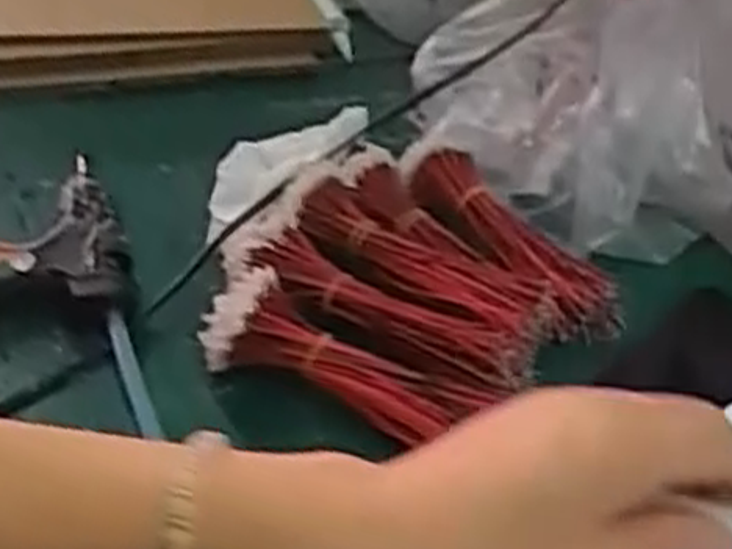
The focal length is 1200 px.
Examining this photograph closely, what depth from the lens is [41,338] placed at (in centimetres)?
54.5

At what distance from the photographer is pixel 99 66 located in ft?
2.155

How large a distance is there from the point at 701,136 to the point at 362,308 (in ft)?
0.717

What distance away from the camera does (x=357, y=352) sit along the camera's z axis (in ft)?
1.740

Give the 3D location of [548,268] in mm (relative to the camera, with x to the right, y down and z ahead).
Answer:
(94, -3, 614)

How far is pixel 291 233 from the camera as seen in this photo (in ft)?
1.967

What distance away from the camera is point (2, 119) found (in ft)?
2.196

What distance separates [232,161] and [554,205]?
0.184 meters

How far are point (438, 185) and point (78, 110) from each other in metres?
0.209

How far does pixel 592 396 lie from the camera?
38.0 centimetres

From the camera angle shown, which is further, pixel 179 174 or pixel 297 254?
pixel 179 174

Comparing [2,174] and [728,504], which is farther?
[2,174]

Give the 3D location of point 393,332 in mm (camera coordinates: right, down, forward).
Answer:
(13, 27, 564)

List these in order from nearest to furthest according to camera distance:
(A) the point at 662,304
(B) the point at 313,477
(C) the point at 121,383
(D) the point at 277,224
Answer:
(B) the point at 313,477 < (C) the point at 121,383 < (D) the point at 277,224 < (A) the point at 662,304

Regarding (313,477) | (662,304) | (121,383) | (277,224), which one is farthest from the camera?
(662,304)

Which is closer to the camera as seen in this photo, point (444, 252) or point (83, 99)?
point (444, 252)

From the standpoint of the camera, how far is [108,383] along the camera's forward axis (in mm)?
541

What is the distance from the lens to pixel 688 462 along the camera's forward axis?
36.3 centimetres

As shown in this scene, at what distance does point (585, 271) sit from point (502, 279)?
0.158 feet

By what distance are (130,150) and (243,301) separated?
7.71 inches

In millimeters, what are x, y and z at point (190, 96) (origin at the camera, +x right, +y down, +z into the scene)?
(-103, -104, 700)

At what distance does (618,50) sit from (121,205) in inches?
11.27

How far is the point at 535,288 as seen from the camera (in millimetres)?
591
